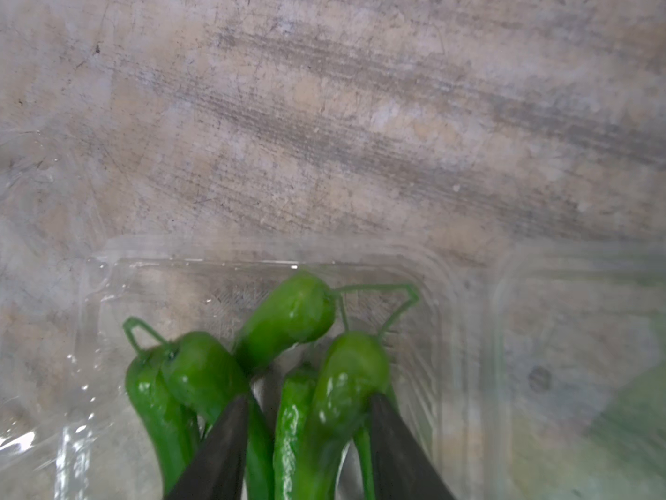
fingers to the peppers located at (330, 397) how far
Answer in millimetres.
9 millimetres
